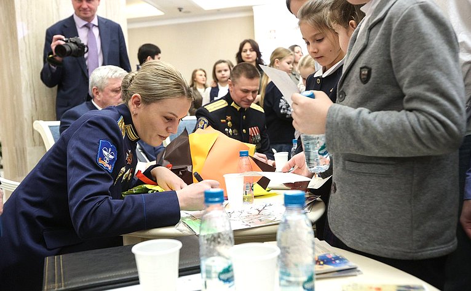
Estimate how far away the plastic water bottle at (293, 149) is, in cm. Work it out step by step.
Opposite edges: (294, 138), (291, 157)
Real size ≈ 10.7 cm
Apparent size = √((294 − 291)² + (157 − 138)²) = 19 px
Focal length ≈ 420 px
Depth = focal length × real size / apparent size = 420 × 10.7 / 19 = 236.5 cm
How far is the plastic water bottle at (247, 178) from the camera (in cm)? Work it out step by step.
Opposite edges: (242, 150), (250, 203)
Real size ≈ 20.5 cm
Apparent size = √((250 − 242)² + (203 − 150)²) = 54 px
Depth = focal length × real size / apparent size = 420 × 20.5 / 54 = 159.4 cm
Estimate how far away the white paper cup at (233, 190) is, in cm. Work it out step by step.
Opposite edges: (233, 173), (235, 211)
Real size ≈ 13.3 cm
Apparent size = √((235 − 233)² + (211 − 173)²) = 38 px
Depth = focal length × real size / apparent size = 420 × 13.3 / 38 = 147.0 cm
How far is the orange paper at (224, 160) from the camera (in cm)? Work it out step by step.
Opposite edges: (189, 136), (237, 169)
Real size ≈ 24.3 cm
Apparent size = √((237 − 189)² + (169 − 136)²) = 58 px
Depth = focal length × real size / apparent size = 420 × 24.3 / 58 = 176.0 cm
